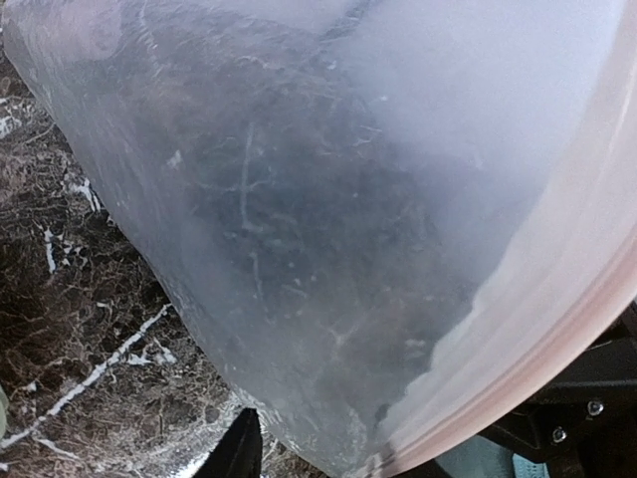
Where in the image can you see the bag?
(299, 199)

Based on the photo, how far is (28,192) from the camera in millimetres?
232

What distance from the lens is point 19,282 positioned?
20.5cm

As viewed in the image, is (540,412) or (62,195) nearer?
(540,412)

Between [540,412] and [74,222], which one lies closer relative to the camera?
[540,412]

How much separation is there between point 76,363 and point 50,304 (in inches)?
2.07

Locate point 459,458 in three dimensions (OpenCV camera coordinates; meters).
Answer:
(0.260, 0.379, 0.471)

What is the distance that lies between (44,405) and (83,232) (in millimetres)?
153

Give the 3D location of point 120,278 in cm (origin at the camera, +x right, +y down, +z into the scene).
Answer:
(-16.7, 3.3, 26.9)

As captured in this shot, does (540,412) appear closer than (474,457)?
Yes

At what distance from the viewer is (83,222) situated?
0.261 m

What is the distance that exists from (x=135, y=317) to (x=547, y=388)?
0.292m

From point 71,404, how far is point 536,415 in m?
0.298

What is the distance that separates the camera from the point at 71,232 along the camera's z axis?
250mm

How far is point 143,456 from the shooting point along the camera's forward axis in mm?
218

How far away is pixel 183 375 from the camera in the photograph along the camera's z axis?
272 millimetres

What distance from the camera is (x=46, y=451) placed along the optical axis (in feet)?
0.554

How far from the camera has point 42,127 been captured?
0.255 m
